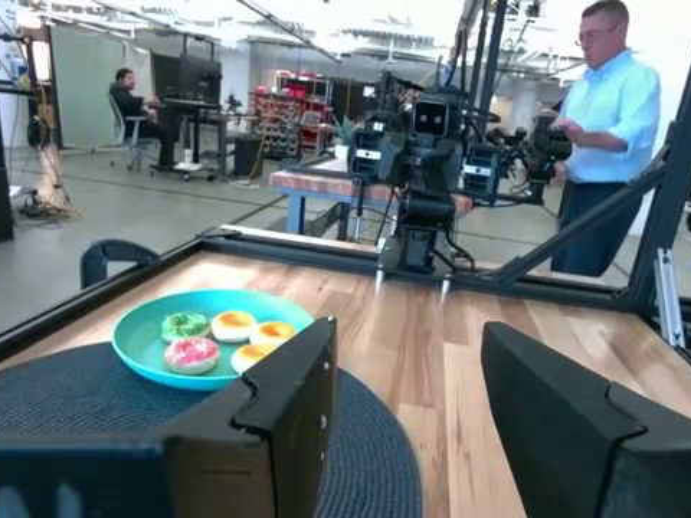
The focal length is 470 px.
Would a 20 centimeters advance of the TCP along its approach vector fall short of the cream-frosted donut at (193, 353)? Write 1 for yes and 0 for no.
1

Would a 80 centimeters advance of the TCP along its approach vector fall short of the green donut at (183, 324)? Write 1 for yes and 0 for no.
0

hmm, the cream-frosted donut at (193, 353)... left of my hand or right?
left

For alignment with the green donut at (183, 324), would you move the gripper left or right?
left

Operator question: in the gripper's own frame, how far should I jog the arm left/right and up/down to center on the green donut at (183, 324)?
22.0 centimeters left, 17.5 centimeters down

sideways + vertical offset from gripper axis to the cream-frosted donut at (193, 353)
18.8 centimeters left, 17.8 centimeters down

